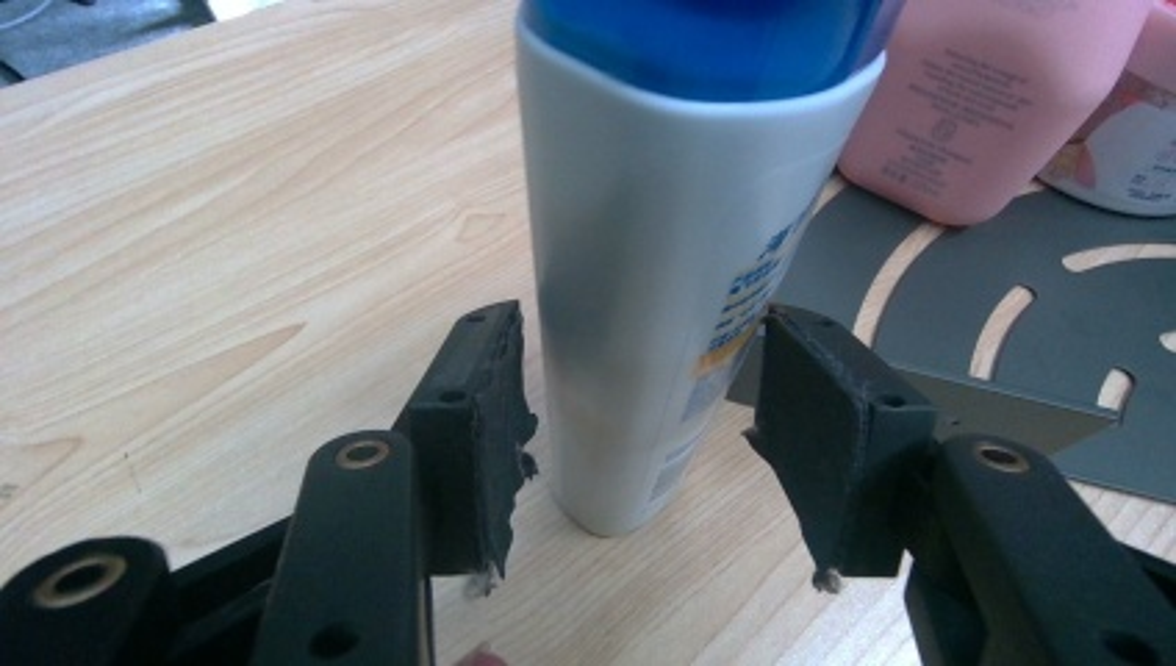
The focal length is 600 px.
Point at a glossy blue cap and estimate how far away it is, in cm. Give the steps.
Position in the image: (692, 48)
Edge pixels: (561, 51), (863, 51)
Size in the image = 863 - 561 = 302 px
True size: about 3.5 cm
Distance = focal length * true size / size in the image = 600 * 3.5 / 302 = 7.0 cm
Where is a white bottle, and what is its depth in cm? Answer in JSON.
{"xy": [680, 165], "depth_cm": 7.5}
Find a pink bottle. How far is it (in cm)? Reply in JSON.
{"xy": [1005, 65], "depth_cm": 17.9}
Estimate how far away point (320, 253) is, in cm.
22.5
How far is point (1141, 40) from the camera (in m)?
0.203
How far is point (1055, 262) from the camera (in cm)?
23.0
